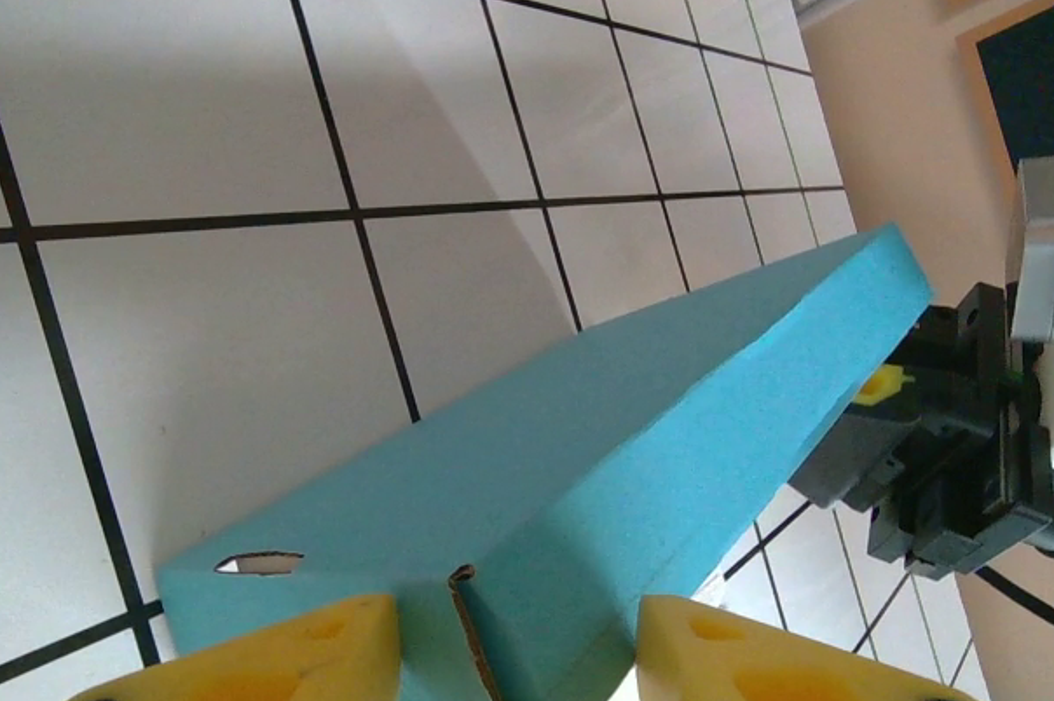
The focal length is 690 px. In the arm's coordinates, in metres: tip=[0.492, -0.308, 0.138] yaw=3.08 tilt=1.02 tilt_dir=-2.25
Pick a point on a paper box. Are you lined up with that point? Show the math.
Paper box: pixel (590, 480)
Going straight down, the gripper lands at: (515, 626)
Gap right in the picture ≈ 0.014 m
Gap up in the picture ≈ 0.021 m
Picture right, in the arm's axes = (cos(yaw), sin(yaw)) = (cos(3.08), sin(3.08)) = (-0.998, 0.062)
Picture up, in the arm's axes = (-sin(yaw), cos(yaw)) = (-0.062, -0.998)
Move = gap right × picture right + gap up × picture up = 0.014 × (-0.998, 0.062) + 0.021 × (-0.062, -0.998) = (-0.015, -0.020) m
Goal = tip + move = (0.492, -0.308) + (-0.015, -0.020) = (0.477, -0.328) m
Distance to move = √((-0.015)² + (-0.020)²) = 0.025 m
Lined up (within 0.02 m)? 0.025 ≥ 0.02, so no
